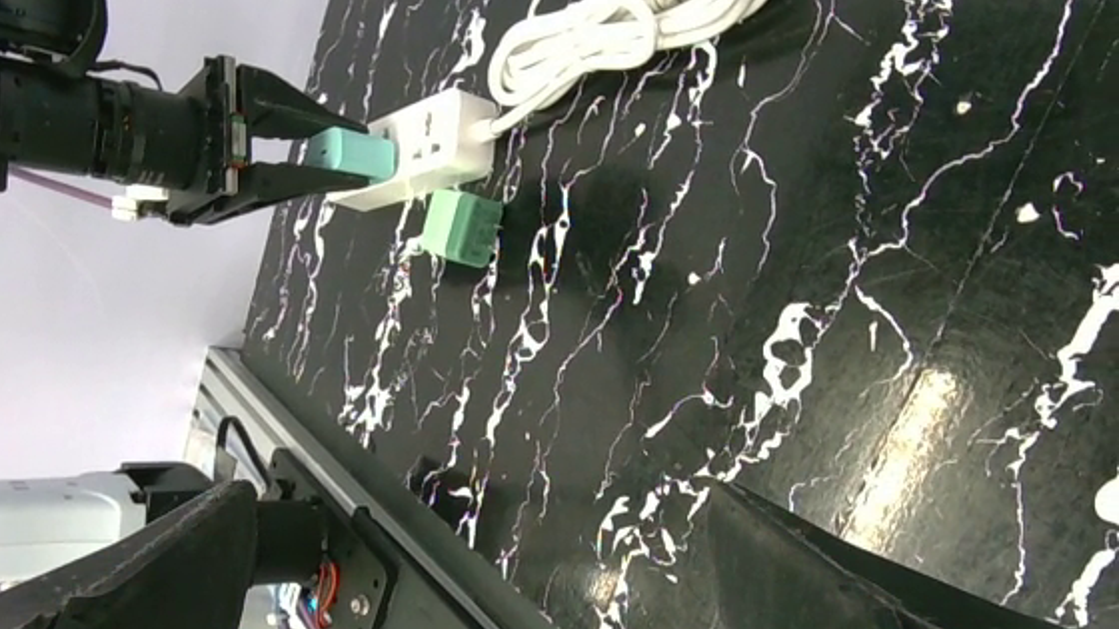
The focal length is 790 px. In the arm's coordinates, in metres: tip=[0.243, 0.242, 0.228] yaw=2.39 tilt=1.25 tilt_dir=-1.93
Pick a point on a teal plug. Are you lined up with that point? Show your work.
Teal plug: at (340, 150)
Where the gripper would land, going straight down: (925, 525)
Gap right in the picture ~ -0.284 m
Gap up in the picture ~ 0.242 m
Picture right, in the arm's axes = (cos(yaw), sin(yaw)) = (cos(2.39), sin(2.39)) = (-0.731, 0.683)
Picture up, in the arm's axes = (-sin(yaw), cos(yaw)) = (-0.683, -0.731)
Move = gap right * picture right + gap up * picture up = -0.284 * (-0.731, 0.683) + 0.242 * (-0.683, -0.731) = (0.042, -0.371) m
Goal = tip + move = (0.243, 0.242) + (0.042, -0.371) = (0.285, -0.129) m
Length of the move = sqrt(0.042**2 + (-0.371)**2) = 0.373 m
Lined up (within 0.02 m)? 0.373 >= 0.02, so no
